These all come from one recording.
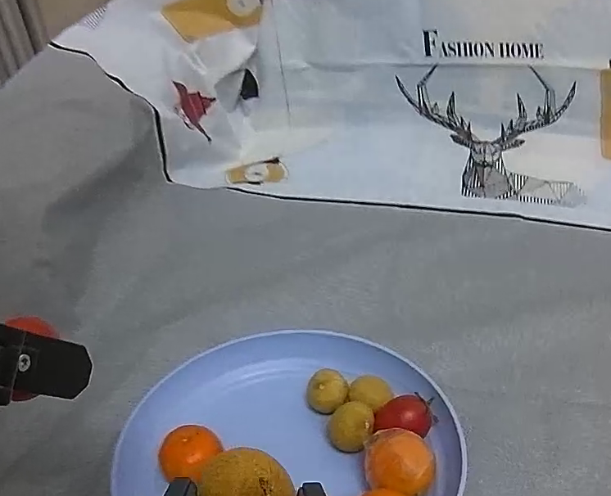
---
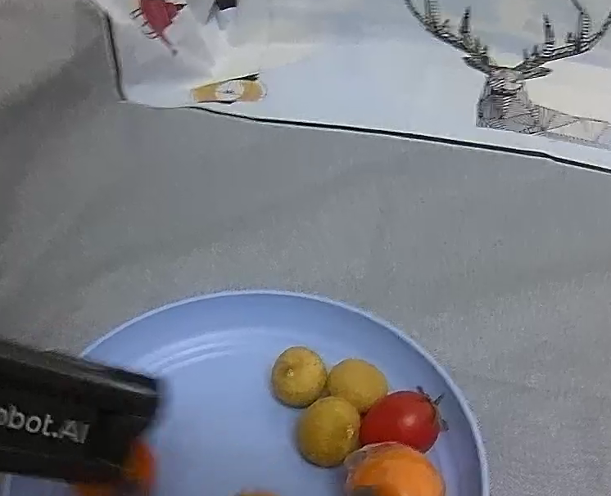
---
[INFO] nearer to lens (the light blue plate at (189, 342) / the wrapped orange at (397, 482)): wrapped orange
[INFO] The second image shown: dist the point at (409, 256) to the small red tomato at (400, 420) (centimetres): 13.1
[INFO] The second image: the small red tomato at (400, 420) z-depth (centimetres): 23.5
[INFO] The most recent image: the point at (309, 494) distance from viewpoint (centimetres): 23.3
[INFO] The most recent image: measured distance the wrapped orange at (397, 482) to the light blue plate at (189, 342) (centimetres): 12.9
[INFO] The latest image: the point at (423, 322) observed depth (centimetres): 30.9
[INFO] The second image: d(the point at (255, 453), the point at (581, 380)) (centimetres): 16.1
